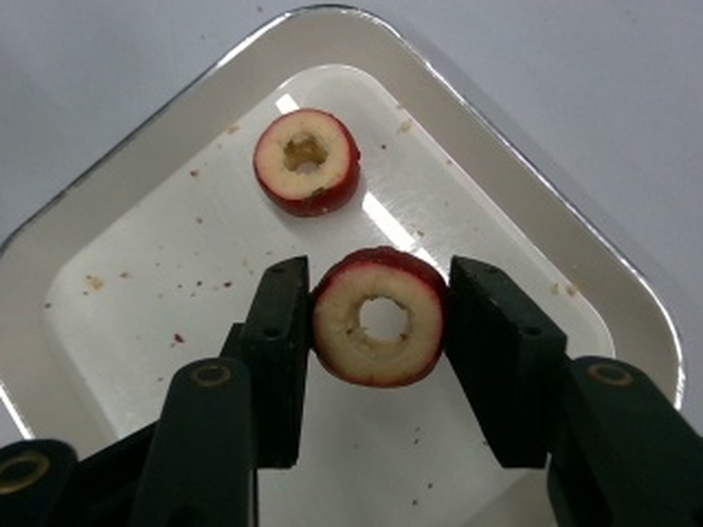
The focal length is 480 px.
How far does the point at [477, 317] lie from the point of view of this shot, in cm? 8.5
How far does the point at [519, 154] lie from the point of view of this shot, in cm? 12.4
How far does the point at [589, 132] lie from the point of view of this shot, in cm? 14.2
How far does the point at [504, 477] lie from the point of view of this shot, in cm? 12.6
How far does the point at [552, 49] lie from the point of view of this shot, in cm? 14.7
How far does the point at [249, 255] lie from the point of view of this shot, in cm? 14.4
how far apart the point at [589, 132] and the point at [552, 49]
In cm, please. 2.9
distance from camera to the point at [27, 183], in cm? 16.1
